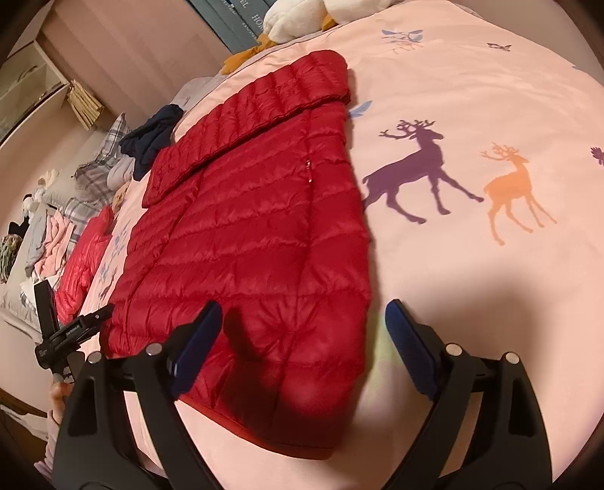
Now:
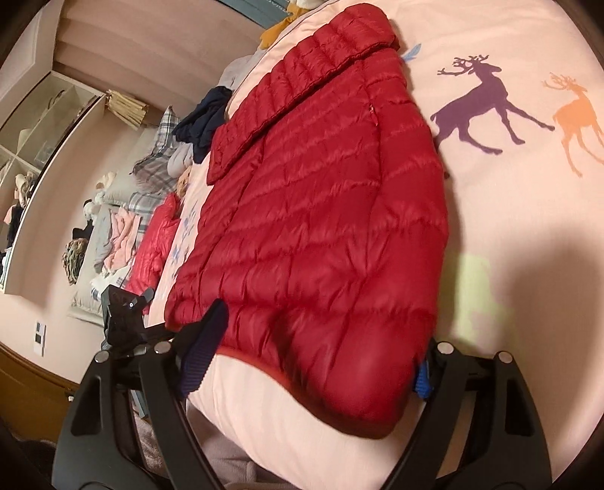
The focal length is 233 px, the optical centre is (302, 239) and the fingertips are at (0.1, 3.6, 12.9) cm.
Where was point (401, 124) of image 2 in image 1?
[334, 186]
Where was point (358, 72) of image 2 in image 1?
[302, 122]
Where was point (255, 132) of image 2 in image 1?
[196, 164]
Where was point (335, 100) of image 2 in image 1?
[275, 148]
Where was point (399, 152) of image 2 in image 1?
[327, 216]
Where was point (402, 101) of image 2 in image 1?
[338, 161]
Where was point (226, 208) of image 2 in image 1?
[157, 238]
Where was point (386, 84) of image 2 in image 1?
[326, 140]
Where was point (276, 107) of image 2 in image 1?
[220, 143]
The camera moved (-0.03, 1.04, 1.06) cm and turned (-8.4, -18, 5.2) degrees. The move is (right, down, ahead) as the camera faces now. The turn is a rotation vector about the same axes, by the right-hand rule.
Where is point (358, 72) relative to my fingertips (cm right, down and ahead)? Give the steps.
Match in image 1: (302, 122)
Lens distortion: too large to triangulate
Depth ~ 17.6 cm
Right of the camera ~ 5.3 cm
Down from the camera ~ -16.0 cm
From the fingertips = (right, down, depth) - fingertips = (5.3, -16.0, 17.6) - (0.1, 3.6, 12.9) = (5.2, -19.6, 4.7) cm
Would the fingertips close on that exact spot? no
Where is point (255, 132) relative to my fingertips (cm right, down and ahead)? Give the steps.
Match in image 1: (196, 164)
Lens distortion: too large to triangulate
Depth ~ 29.4 cm
Right of the camera ~ -6.5 cm
Down from the camera ~ -14.9 cm
From the fingertips = (right, down, depth) - fingertips = (-6.5, -14.9, 29.4) - (0.1, 3.6, 12.9) = (-6.6, -18.5, 16.5) cm
Would the fingertips close on that exact spot? no
